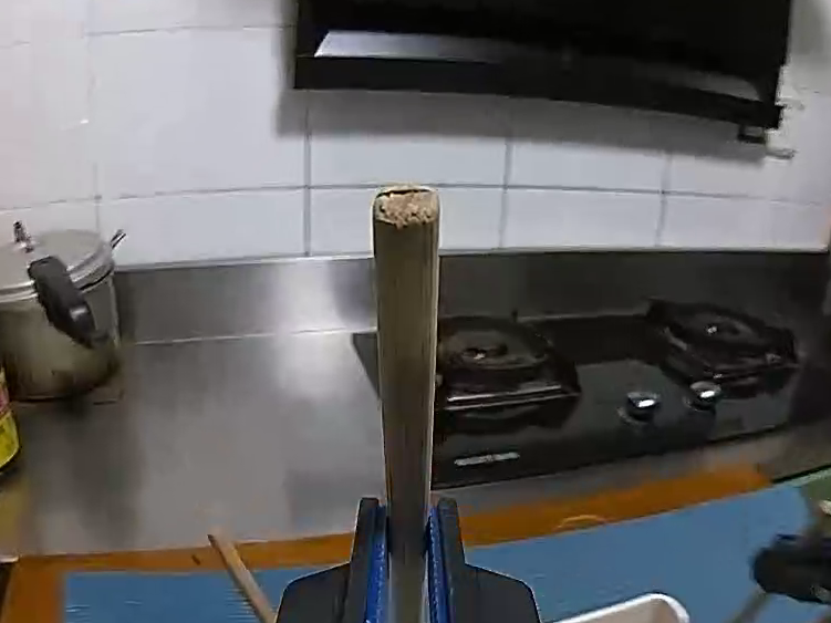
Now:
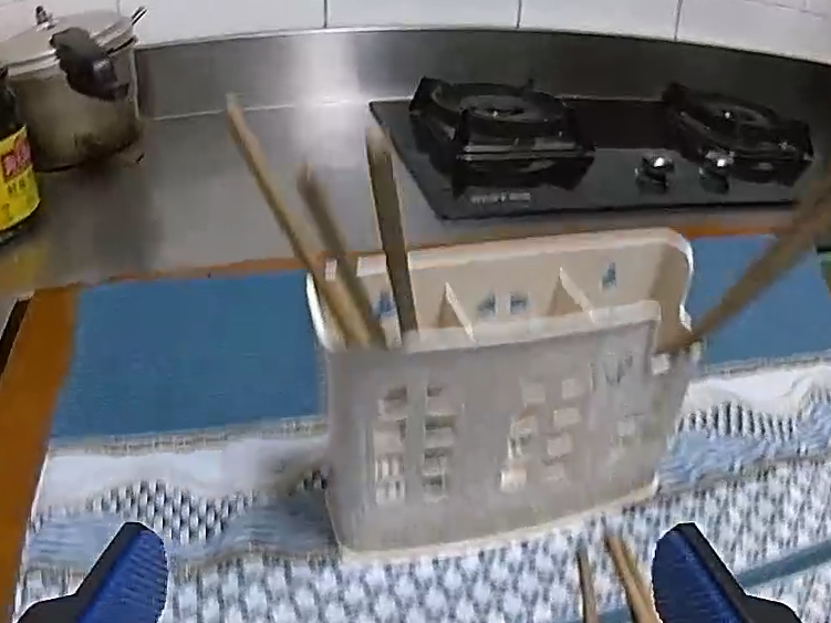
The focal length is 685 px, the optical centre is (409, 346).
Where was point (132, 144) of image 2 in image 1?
[111, 378]
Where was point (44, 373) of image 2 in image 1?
out of view
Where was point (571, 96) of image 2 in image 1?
[555, 318]
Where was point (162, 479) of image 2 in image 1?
out of view
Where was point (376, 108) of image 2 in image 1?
[358, 341]
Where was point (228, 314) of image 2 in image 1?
[216, 620]
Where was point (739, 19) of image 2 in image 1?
[721, 218]
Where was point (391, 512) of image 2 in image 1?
out of view
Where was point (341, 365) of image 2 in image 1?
out of view
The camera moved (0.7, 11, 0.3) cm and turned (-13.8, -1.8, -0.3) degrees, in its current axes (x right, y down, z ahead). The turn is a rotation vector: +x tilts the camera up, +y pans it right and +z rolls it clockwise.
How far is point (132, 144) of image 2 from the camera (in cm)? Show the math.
In image 1: (111, 378)
Lens distortion: too large to triangulate
Depth: about 88.8 cm
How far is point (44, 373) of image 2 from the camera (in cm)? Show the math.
In image 1: out of view, so can't triangulate
Depth: about 46.9 cm
